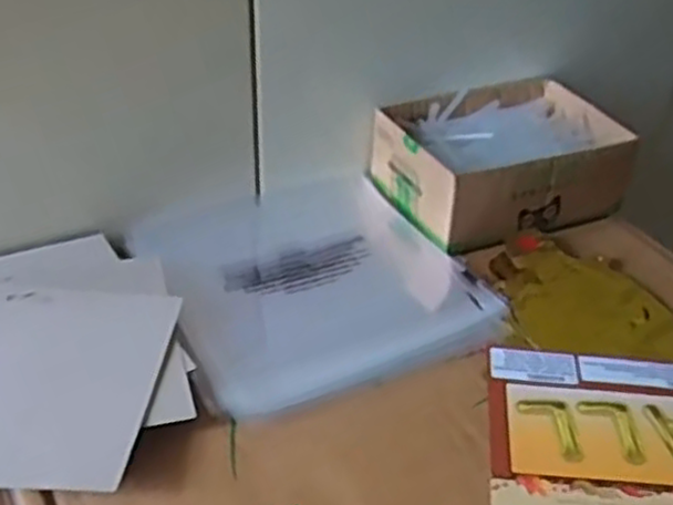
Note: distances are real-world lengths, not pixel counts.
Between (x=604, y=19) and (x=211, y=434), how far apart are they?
57.5cm

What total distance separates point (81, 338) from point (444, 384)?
0.232 m

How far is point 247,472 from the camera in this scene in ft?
1.501

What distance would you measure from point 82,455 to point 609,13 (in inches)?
24.98

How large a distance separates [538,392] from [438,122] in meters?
0.282

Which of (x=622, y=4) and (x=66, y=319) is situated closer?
(x=66, y=319)

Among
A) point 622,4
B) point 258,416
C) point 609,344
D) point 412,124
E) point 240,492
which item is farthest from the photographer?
point 622,4

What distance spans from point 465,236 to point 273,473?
27.0 cm

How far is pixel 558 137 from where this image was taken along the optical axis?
69.7cm

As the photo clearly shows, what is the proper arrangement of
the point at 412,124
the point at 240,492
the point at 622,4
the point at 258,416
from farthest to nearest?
the point at 622,4, the point at 412,124, the point at 258,416, the point at 240,492

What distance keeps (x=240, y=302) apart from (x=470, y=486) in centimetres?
21.7

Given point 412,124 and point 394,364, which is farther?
point 412,124

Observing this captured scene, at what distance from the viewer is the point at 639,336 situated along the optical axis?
0.593 meters

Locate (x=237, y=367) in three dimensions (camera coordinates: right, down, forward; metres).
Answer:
(-0.063, 0.074, 0.524)

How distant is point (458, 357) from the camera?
540 millimetres

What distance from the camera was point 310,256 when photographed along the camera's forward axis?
629 millimetres

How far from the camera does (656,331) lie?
589 millimetres

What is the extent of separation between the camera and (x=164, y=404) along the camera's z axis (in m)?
0.477

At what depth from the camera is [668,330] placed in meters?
0.587

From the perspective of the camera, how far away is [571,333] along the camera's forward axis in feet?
2.013

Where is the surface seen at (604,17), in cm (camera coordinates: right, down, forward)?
(26.2, -22.7, 80.2)

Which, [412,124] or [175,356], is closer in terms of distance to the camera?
[175,356]

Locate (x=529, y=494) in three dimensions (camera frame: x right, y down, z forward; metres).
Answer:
(0.110, 0.138, 0.447)
